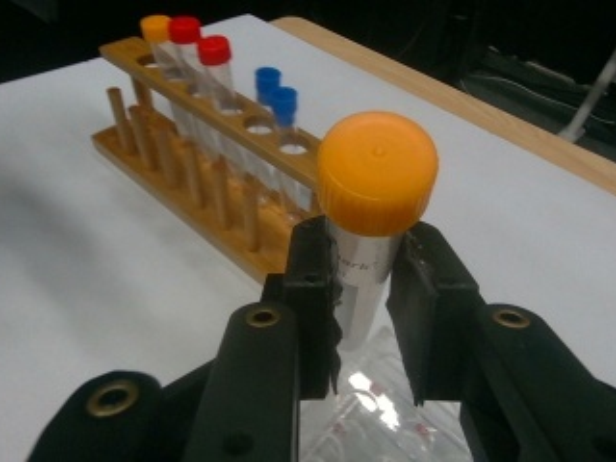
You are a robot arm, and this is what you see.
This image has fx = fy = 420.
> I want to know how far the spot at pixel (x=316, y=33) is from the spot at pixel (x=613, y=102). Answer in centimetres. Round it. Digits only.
178
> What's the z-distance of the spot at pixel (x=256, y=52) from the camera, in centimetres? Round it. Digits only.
54
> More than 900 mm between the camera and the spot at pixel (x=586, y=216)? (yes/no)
no
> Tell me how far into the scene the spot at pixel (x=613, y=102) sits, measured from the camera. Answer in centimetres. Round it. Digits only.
179
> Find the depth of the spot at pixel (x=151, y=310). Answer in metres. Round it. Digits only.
0.28
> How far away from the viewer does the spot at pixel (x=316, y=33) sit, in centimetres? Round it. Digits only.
64
